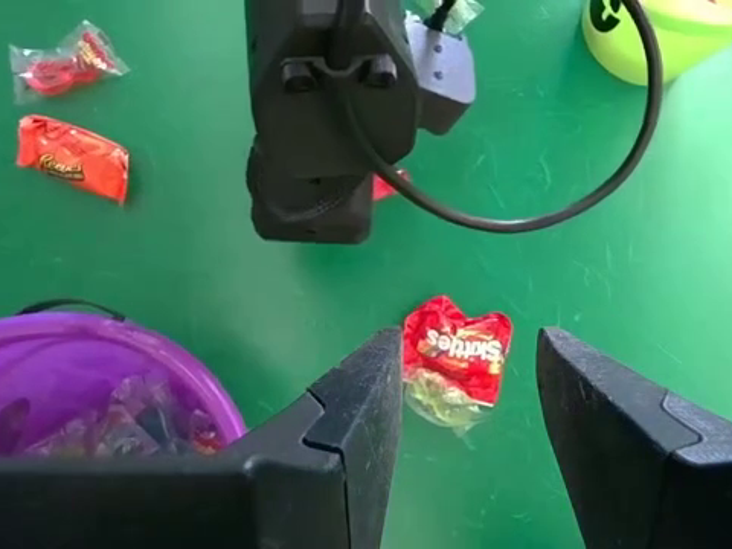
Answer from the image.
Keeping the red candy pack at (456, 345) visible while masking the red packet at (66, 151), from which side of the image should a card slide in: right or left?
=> left
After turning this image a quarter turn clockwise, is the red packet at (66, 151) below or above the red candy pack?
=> above
